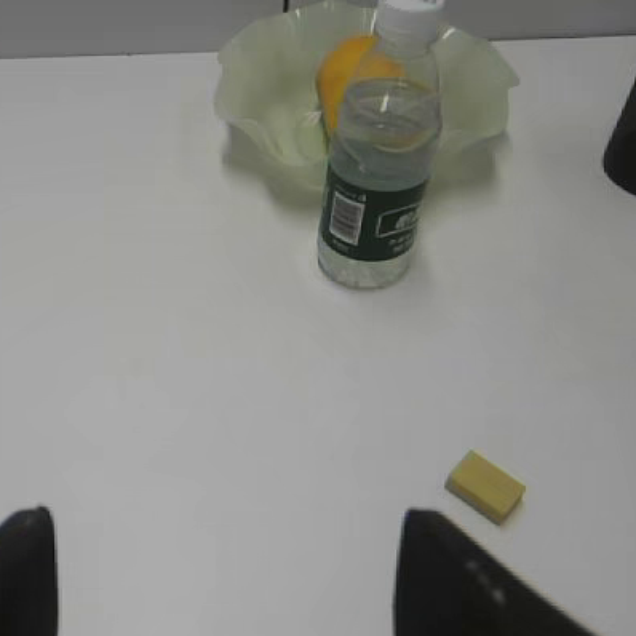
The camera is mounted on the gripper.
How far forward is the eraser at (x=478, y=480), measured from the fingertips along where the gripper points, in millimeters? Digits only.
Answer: 236
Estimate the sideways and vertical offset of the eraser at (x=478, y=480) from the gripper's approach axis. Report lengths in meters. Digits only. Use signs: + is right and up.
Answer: 0.127, -0.117
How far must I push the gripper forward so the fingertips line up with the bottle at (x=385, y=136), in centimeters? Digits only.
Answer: 32.6
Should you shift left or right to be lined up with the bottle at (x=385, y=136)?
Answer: right
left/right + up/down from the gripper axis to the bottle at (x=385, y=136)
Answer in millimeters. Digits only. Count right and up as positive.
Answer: 89, 35
